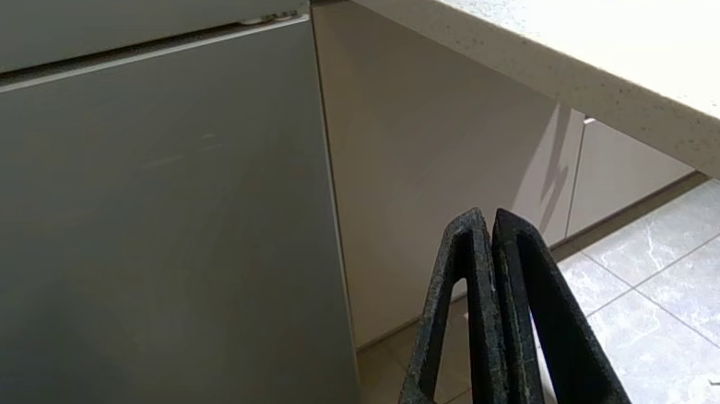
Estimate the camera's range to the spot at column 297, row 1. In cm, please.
67.7 centimeters
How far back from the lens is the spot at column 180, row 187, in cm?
69.1 centimeters
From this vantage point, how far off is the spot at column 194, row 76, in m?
0.649 meters
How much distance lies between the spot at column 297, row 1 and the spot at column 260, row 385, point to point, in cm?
54.4 centimeters
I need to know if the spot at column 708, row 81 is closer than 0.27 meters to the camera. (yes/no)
no
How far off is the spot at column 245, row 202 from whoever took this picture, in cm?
74.4 centimeters
